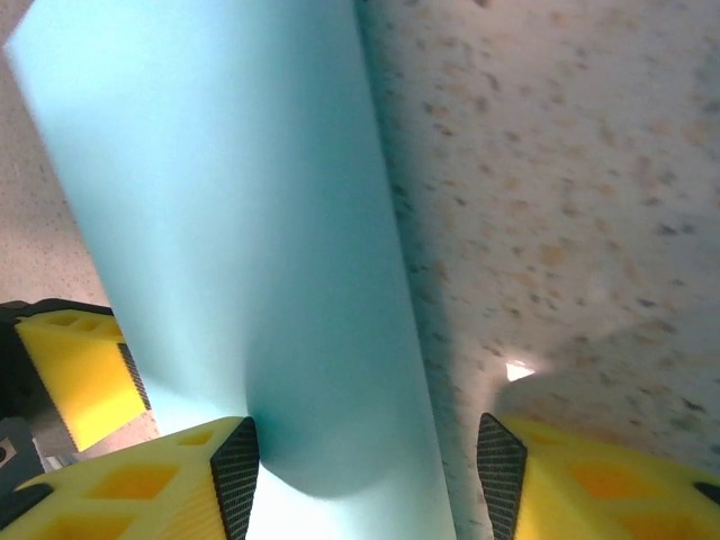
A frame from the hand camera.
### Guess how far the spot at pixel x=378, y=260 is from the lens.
0.081 meters

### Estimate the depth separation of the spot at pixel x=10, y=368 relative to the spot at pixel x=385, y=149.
0.069 meters

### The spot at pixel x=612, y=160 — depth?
0.068 meters

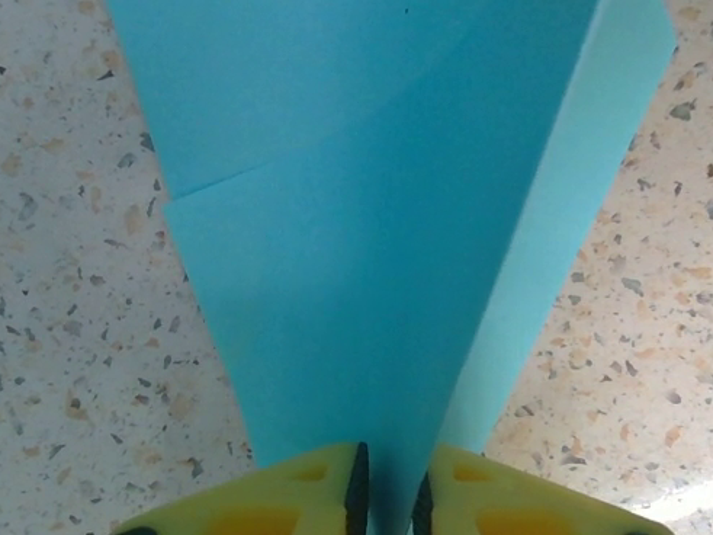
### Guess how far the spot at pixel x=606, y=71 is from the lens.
0.098 meters

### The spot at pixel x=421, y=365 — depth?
0.101 meters

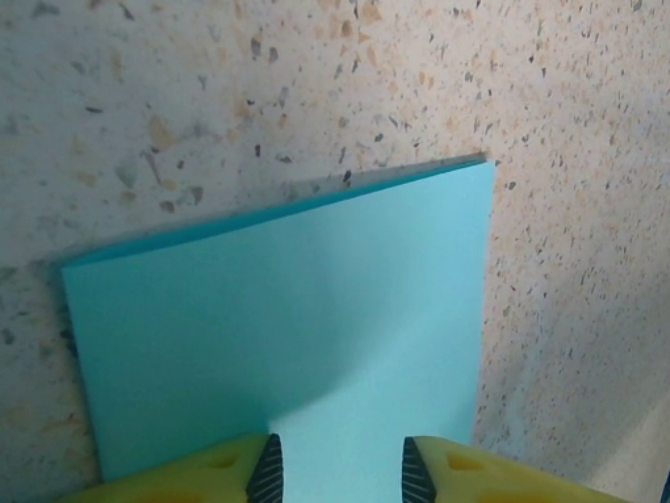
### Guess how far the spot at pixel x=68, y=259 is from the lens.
0.063 meters

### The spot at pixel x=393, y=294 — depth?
0.112 meters

